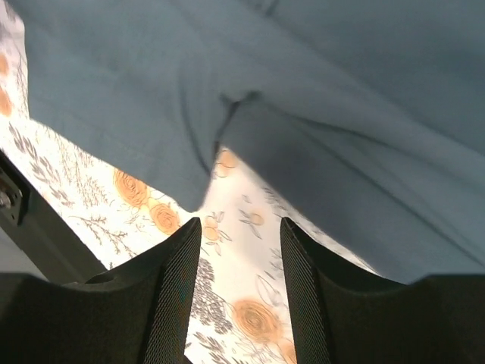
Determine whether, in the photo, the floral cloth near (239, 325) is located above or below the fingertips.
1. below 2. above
1

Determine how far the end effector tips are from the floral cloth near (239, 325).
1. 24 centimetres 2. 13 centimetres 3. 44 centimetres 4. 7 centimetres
2

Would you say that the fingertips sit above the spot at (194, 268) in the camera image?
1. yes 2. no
1

